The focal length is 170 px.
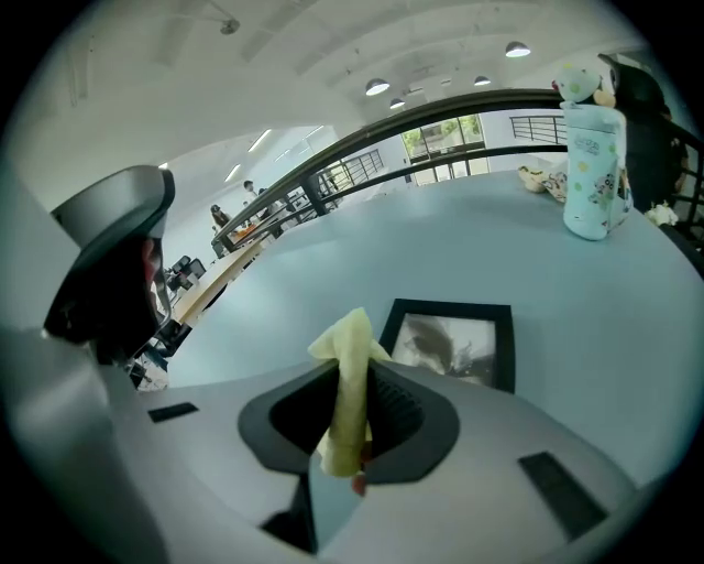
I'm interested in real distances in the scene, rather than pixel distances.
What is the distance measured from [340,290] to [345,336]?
0.478ft

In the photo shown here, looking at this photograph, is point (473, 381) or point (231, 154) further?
point (231, 154)

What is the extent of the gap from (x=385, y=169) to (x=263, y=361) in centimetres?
710.7

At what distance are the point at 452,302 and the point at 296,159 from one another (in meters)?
5.846

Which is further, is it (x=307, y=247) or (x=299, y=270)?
(x=307, y=247)

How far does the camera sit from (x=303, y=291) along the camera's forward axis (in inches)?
11.20

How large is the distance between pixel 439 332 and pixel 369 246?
0.212 meters

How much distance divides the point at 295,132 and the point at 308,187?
4.837 meters

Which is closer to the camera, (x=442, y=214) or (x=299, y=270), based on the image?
(x=442, y=214)

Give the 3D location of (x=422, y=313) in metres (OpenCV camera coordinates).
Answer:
(0.069, 0.040, 0.149)

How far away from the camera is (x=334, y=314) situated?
0.208 meters

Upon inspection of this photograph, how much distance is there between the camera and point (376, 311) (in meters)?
0.185

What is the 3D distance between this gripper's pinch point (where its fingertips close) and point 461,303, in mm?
114

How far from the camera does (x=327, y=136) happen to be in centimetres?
391.4

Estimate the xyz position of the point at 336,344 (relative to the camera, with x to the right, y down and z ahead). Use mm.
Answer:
(-10, 46, 100)

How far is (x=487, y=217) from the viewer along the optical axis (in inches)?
8.73

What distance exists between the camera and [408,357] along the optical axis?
0.125 meters

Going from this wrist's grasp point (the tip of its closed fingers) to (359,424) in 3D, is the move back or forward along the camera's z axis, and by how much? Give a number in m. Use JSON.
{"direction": "back", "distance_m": 0.030}

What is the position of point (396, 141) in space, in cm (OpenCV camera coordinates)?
(165.5, -483.8, 500.8)

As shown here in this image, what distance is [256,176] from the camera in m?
4.640

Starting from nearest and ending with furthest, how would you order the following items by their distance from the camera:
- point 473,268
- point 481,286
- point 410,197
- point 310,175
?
point 481,286
point 473,268
point 410,197
point 310,175

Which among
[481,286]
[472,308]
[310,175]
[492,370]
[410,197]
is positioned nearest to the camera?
[492,370]

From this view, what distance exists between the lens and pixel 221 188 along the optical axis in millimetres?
4038

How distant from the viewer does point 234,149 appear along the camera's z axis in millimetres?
3437

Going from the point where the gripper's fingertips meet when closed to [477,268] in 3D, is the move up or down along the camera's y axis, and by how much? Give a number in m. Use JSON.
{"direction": "up", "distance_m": 0.058}

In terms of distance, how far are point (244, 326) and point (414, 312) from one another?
0.300m

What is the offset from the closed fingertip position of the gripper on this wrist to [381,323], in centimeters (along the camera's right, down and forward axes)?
(3.8, 0.2, 6.3)
